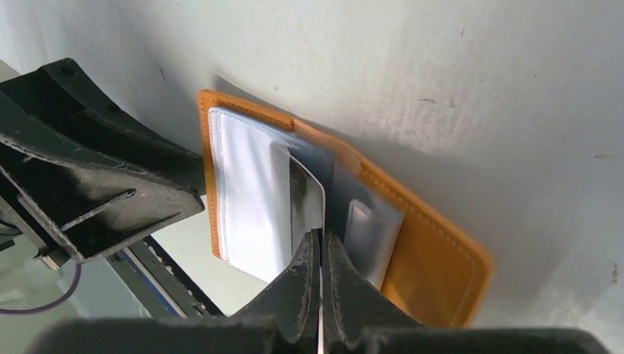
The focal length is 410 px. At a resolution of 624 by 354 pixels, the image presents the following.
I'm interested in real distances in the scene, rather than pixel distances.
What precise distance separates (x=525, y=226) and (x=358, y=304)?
0.065m

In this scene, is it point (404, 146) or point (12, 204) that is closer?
point (404, 146)

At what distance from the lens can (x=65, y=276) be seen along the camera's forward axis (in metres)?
0.801

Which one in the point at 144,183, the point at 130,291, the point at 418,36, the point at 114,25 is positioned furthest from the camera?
the point at 130,291

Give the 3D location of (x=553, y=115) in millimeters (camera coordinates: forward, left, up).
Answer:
(101, -62, 16)

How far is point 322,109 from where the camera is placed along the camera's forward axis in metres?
0.157

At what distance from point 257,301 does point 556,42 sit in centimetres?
9.2

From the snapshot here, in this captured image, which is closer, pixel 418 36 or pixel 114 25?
pixel 418 36

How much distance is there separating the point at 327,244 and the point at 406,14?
7.3 centimetres

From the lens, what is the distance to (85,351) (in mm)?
32

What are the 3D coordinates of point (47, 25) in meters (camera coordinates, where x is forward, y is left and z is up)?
(0.341, 0.216, 0.123)

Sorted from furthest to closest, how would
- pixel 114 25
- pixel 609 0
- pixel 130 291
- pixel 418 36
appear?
pixel 130 291
pixel 114 25
pixel 418 36
pixel 609 0

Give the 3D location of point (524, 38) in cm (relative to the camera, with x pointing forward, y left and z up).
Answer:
(10.0, -5.3, 3.5)

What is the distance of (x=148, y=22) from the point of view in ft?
0.735

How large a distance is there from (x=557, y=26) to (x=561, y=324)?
86 millimetres

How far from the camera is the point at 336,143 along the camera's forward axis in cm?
15.8

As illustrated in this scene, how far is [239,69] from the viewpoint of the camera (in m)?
0.184

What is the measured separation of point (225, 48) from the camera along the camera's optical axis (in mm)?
186

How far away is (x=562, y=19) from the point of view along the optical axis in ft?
0.305

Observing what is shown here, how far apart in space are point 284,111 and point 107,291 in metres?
0.508

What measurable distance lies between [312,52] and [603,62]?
9.2 cm

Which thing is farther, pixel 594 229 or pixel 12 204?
pixel 12 204

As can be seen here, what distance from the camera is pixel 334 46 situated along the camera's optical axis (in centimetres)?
14.3
